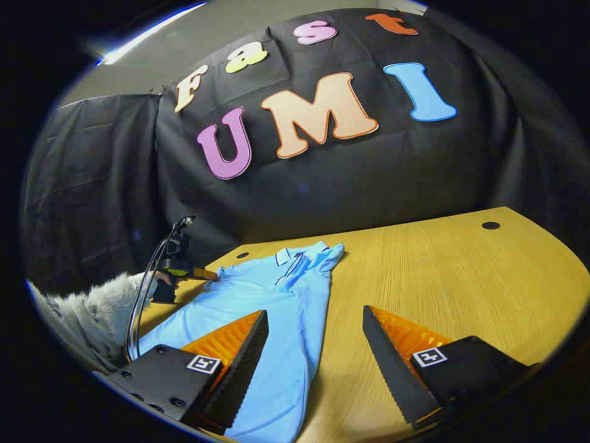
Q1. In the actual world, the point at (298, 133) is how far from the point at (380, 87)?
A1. 337 mm

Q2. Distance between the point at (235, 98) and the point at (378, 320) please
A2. 903 mm

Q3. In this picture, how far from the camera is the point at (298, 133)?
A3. 608 mm

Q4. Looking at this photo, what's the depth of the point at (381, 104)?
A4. 461 mm

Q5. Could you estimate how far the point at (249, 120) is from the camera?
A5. 654 mm

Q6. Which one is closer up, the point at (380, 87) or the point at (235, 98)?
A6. the point at (380, 87)

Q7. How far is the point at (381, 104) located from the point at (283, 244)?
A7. 657 mm

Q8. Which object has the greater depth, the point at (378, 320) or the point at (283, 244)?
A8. the point at (283, 244)

